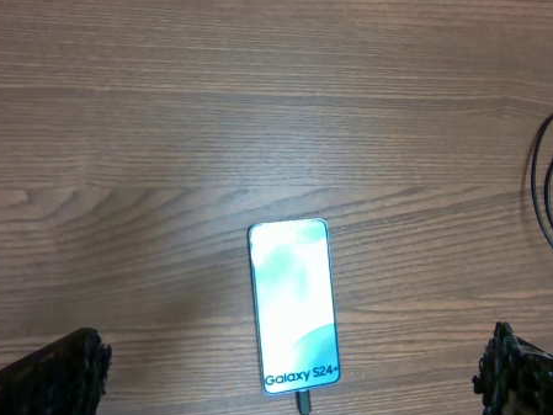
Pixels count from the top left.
Query: Find the depth of point (360, 47). In cm, please. Tell me briefly.
Result: 41.4 cm or so.
Query: Find the depth of point (260, 28). In cm, please. Tell me briefly.
Result: 39.6 cm or so.
Query: Find the depth of point (407, 171). In cm, please. Tell me briefly.
Result: 41.4 cm or so.
Query: Find the depth of point (485, 269). In cm, please. Tell me briefly.
Result: 42.4 cm or so.
Query: Find the depth of point (169, 52). In cm, please. Tell me briefly.
Result: 37.8 cm or so.
Query: Find the depth of point (134, 65). In cm, please. Tell me briefly.
Result: 37.2 cm or so.
